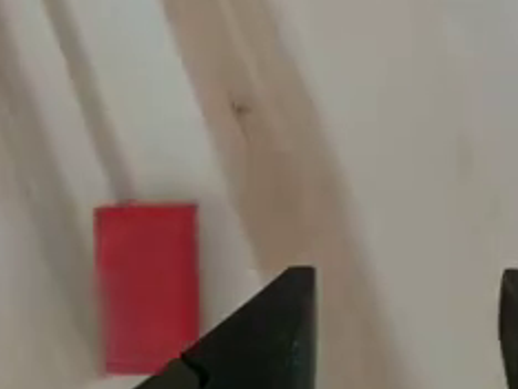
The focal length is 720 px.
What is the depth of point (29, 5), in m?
0.266
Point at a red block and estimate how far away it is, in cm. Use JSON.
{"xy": [147, 288], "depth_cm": 25.3}
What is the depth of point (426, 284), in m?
0.255
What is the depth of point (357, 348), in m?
0.261
